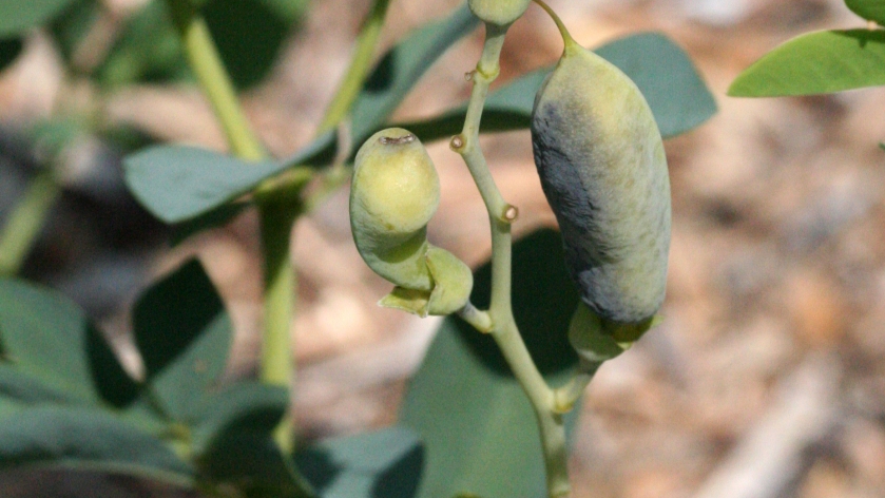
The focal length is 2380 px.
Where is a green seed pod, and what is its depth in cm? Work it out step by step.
Location: (604, 187)
Edge pixels: (541, 4), (635, 336)
Size in the image = sqrt((635 - 541)^2 + (336 - 4)^2) = 345 px
Actual size ≈ 3.3 cm
Distance = focal length * actual size / size in the image = 2380 * 3.3 / 345 = 22.8 cm
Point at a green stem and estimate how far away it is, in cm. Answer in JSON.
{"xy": [203, 49], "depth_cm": 32.8}
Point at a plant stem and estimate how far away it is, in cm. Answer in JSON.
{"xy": [549, 454], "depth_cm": 24.9}
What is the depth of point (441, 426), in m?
0.34
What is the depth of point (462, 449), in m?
0.34
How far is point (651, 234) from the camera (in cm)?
23.1
